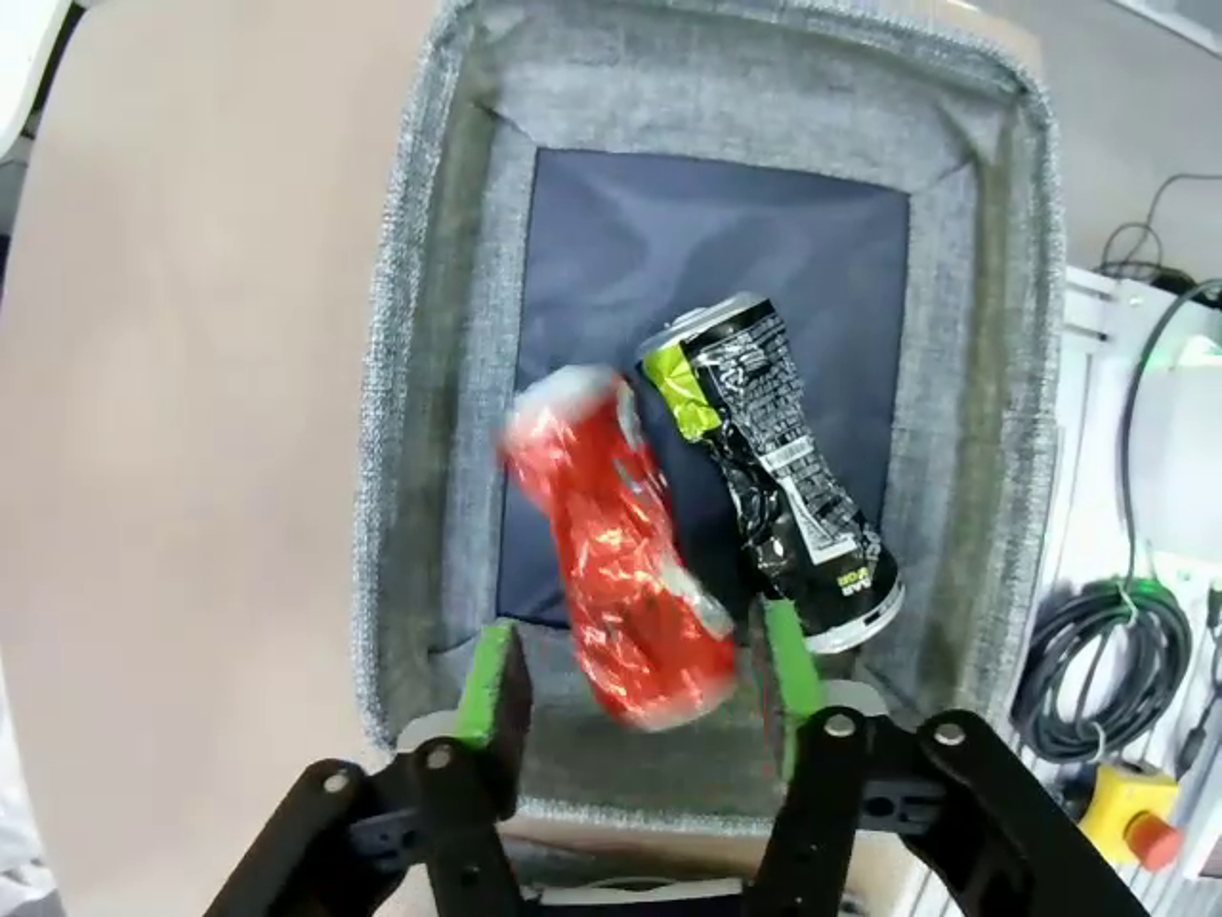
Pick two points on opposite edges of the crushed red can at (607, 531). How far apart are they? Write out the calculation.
Actual size: about 12.7 cm
Opposite edges: (542, 381), (689, 721)
Size in pixels = sqrt((689 - 542)^2 + (721 - 381)^2) = 370 px
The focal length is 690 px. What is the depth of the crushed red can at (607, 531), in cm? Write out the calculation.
Depth = focal length * actual size / size in pixels = 690 * 12.7 / 370 = 23.7 cm
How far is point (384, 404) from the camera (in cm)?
21.4
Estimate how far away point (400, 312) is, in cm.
21.6
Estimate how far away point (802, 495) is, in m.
0.24
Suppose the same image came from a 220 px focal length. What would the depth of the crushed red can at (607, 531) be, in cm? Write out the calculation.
Depth = focal length * actual size / size in pixels = 220 * 12.7 / 370 = 7.6 cm
